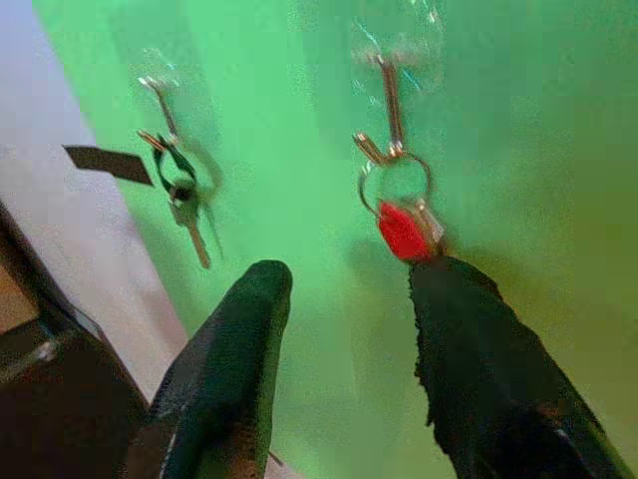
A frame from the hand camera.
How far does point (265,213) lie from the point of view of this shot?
It's 6.1 in away.
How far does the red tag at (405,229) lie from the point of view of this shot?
It's 4.3 in away.
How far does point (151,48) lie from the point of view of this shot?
It's 5.9 in away.
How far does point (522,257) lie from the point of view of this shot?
It's 3.8 in away.
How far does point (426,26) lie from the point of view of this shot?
It's 3.4 in away.
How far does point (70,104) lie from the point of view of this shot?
It's 9.0 in away.
